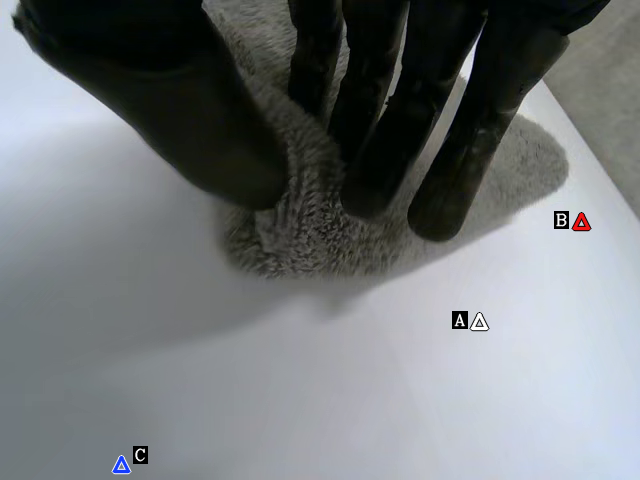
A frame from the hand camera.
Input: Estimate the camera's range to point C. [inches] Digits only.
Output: 3.7
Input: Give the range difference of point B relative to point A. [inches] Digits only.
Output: 6.9
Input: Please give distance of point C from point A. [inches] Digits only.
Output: 6.4
